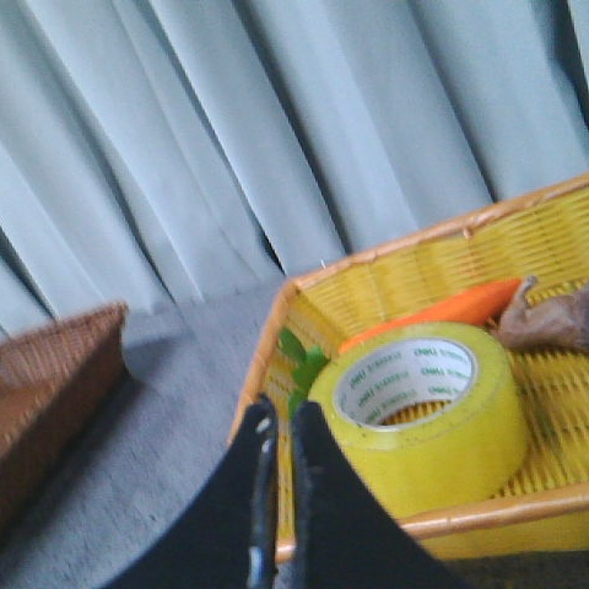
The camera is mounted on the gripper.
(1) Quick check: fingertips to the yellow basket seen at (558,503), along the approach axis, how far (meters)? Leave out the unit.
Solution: 0.069
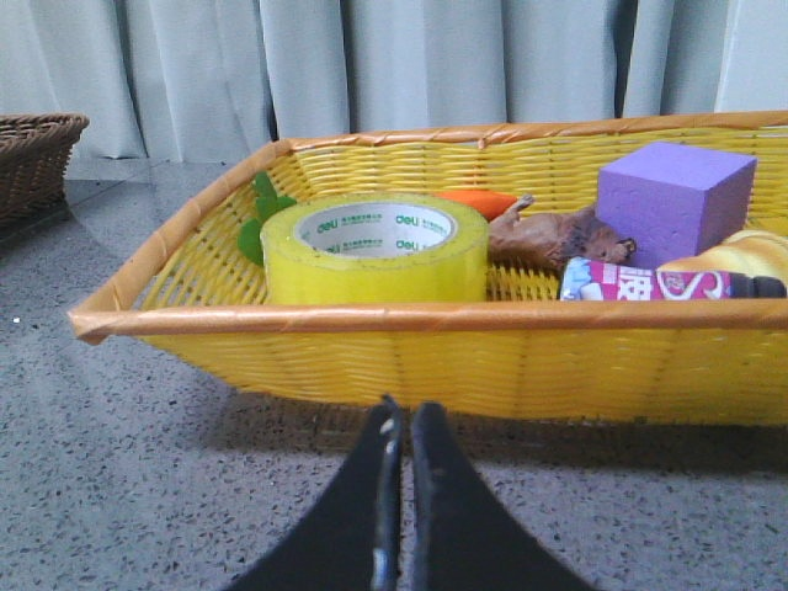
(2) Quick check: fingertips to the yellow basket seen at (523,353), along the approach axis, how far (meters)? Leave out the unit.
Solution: 0.081
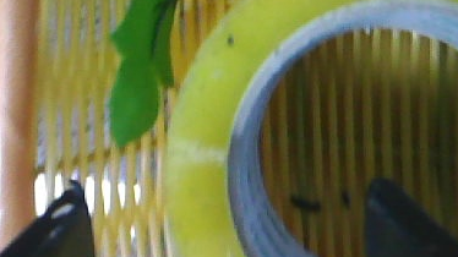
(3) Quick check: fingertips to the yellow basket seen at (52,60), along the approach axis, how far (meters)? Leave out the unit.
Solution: 0.053
